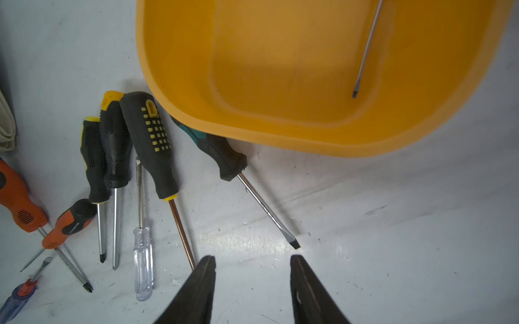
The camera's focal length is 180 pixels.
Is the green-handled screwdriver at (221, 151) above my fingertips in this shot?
Yes.
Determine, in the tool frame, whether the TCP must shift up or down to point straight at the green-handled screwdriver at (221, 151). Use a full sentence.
In the tool frame, pointing straight at the green-handled screwdriver at (221, 151) requires the gripper to move up.
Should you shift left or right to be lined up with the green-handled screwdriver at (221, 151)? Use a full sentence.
The green-handled screwdriver at (221, 151) is positioned to the gripper's left.
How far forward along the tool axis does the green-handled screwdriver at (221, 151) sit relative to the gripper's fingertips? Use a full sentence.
For the fingertips to be even with the green-handled screwdriver at (221, 151), the arm must advance 7 cm.
